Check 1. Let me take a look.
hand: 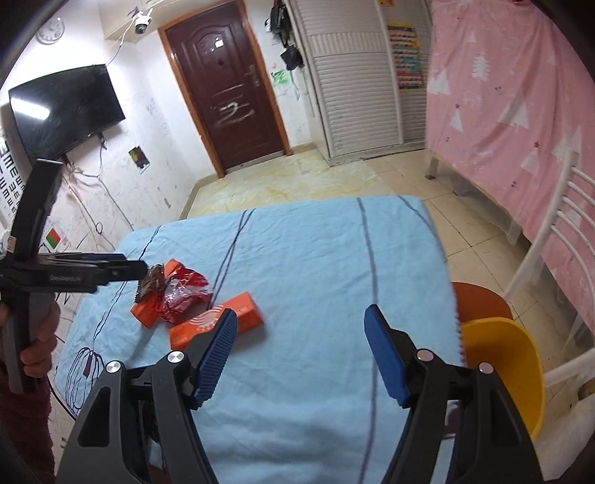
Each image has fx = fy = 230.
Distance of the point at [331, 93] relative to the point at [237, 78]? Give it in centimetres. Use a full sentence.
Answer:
The point at [331, 93] lies at a distance from the point at [237, 78] of about 104.7 cm.
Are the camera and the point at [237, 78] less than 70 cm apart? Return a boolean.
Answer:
False
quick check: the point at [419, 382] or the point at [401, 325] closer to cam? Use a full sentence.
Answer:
Looking at the point at [419, 382] and the point at [401, 325], what sits nearer the lens is the point at [419, 382].
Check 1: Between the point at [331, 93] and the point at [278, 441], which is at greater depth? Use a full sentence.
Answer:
Out of the point at [331, 93] and the point at [278, 441], the one further from the camera is the point at [331, 93].
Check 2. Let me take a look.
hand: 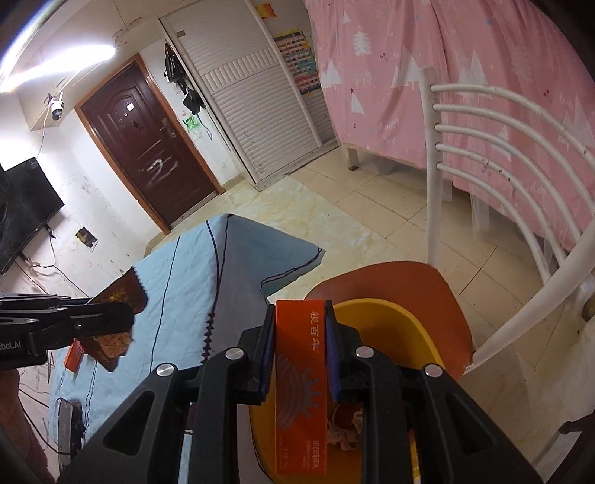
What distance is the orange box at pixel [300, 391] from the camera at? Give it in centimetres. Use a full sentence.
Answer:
The distance from the camera to the orange box at pixel [300, 391] is 8.9 cm.
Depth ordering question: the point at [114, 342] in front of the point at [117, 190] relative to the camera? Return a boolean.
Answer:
True
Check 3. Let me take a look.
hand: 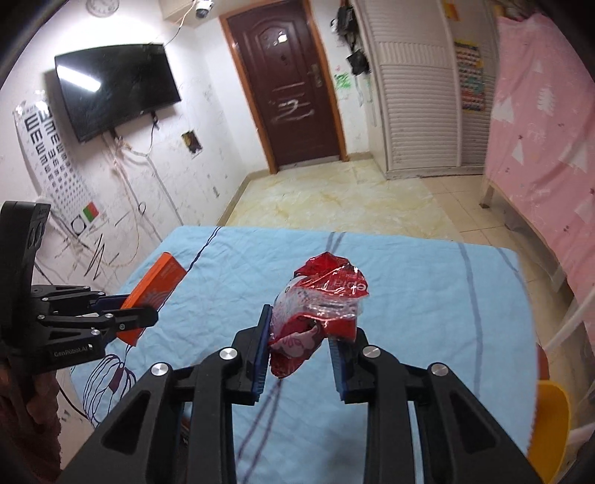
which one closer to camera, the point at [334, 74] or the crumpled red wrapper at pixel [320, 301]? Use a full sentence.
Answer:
Between the point at [334, 74] and the crumpled red wrapper at pixel [320, 301], the one that comes first in depth is the crumpled red wrapper at pixel [320, 301].
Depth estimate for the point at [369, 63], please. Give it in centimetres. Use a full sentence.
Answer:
The point at [369, 63] is at a depth of 120.4 cm.
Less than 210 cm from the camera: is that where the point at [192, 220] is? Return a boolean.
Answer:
True
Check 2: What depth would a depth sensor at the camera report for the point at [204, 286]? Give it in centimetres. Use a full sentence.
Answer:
The distance between the camera and the point at [204, 286] comes out to 21.8 cm.
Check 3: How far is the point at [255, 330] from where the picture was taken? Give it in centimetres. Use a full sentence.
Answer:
The distance from the camera to the point at [255, 330] is 9.6 cm.
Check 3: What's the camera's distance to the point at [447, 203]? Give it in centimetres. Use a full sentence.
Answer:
From where the picture was taken, the point at [447, 203] is about 144.6 cm away.
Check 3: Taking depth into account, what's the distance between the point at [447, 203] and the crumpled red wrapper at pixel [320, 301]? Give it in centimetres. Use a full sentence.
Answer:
The 3D distance between the point at [447, 203] and the crumpled red wrapper at pixel [320, 301] comes to 181.1 cm.
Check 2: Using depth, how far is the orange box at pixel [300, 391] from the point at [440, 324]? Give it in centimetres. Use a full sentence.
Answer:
Going straight from the orange box at pixel [300, 391] to the point at [440, 324] covers 42.5 cm.
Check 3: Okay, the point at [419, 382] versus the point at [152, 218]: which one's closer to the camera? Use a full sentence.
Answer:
Weighing the point at [419, 382] against the point at [152, 218] for camera distance, the nearer is the point at [419, 382].
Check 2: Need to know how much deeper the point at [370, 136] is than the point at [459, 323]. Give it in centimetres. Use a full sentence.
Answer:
The offset in depth of the point at [370, 136] relative to the point at [459, 323] is 88.2 cm.
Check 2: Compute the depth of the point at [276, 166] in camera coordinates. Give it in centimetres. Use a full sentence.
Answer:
Measured from the camera, the point at [276, 166] is 203.2 cm away.
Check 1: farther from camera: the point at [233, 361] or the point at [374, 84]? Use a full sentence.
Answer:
When the point at [233, 361] and the point at [374, 84] are compared by camera distance, the farther is the point at [374, 84].
